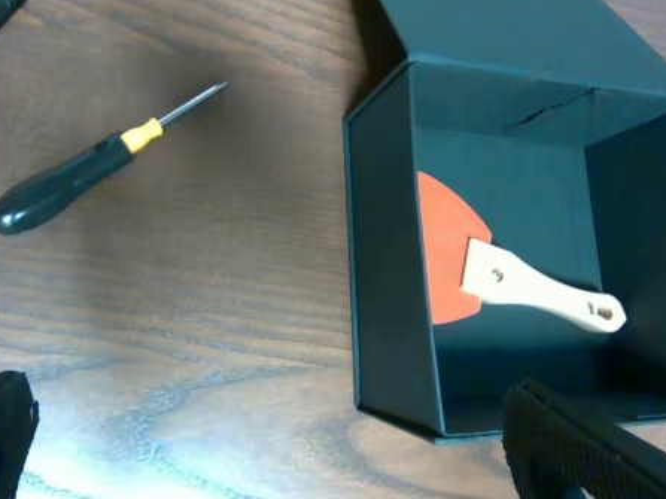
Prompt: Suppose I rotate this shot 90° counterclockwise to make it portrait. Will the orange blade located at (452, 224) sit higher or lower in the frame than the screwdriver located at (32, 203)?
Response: higher

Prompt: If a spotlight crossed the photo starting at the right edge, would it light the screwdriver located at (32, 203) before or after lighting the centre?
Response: after

